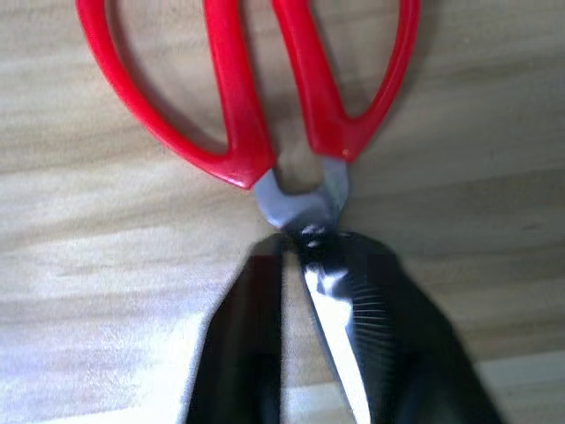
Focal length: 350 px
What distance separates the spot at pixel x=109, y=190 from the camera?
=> 4.4 inches.
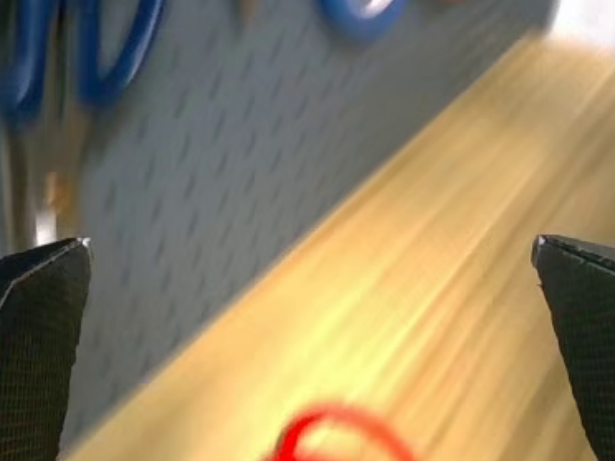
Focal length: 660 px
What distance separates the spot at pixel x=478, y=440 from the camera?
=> 14.1 inches.
